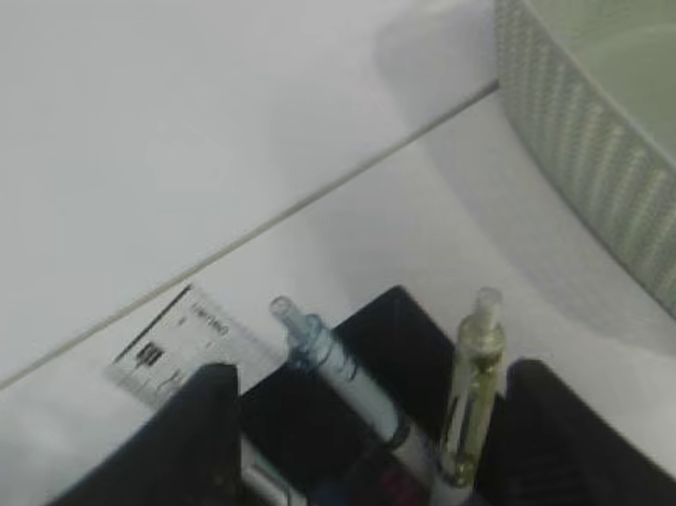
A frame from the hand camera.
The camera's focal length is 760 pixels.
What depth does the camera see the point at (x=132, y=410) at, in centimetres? 31 centimetres
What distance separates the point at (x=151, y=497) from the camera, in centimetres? 8 centimetres
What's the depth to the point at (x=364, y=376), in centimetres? 21 centimetres
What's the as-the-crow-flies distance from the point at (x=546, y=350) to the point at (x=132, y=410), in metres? 0.17 metres
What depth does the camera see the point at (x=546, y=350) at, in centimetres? 32 centimetres
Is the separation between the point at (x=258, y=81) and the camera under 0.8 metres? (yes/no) yes
